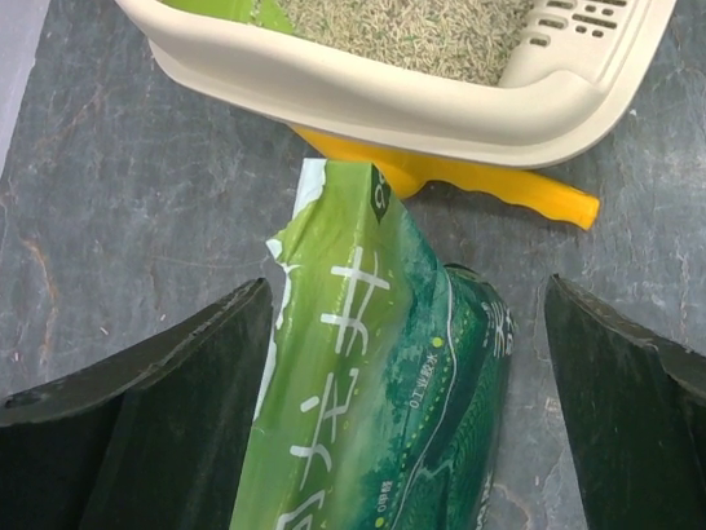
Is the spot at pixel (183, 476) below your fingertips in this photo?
yes
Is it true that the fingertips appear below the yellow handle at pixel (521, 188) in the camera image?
yes
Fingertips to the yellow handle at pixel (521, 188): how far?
~9.2 inches
